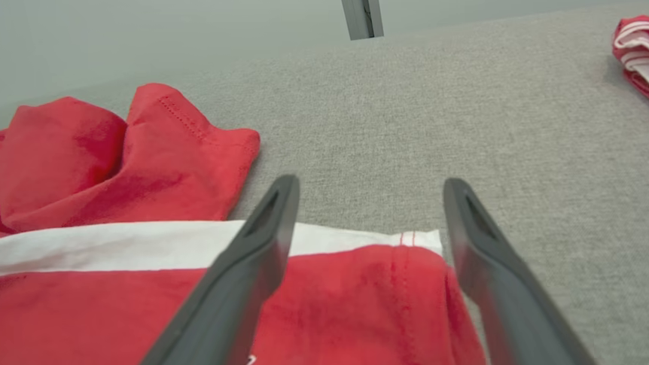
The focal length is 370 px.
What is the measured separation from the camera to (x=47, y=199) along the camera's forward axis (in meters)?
0.196

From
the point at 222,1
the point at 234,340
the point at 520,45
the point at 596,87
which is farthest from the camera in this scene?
the point at 222,1

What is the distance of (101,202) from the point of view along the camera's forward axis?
0.618 ft

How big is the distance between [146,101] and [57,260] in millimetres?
108

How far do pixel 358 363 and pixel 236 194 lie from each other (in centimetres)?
12.0

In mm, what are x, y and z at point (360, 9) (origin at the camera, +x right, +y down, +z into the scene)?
(63, -309, 642)

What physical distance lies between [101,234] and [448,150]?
17.2 cm

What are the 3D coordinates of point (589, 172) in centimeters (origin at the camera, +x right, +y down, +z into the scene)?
(12.9, -0.5, 16.4)

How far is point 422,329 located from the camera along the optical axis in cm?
10.3

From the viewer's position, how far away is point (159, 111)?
23.7 cm

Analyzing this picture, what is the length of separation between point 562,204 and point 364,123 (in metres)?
0.128

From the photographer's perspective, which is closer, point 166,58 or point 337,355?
point 337,355

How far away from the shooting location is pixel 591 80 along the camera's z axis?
0.712ft

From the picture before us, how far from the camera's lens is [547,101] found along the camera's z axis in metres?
0.212

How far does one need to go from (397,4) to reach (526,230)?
0.572 metres

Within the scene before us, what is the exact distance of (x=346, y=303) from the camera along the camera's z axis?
119 mm

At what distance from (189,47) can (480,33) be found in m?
0.597

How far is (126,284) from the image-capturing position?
163 millimetres

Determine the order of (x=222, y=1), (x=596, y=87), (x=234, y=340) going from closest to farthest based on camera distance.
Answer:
1. (x=234, y=340)
2. (x=596, y=87)
3. (x=222, y=1)

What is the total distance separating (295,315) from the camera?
12.8 cm

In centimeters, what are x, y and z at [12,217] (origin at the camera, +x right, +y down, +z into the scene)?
(-14.9, 1.6, 19.4)

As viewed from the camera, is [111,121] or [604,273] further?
[111,121]
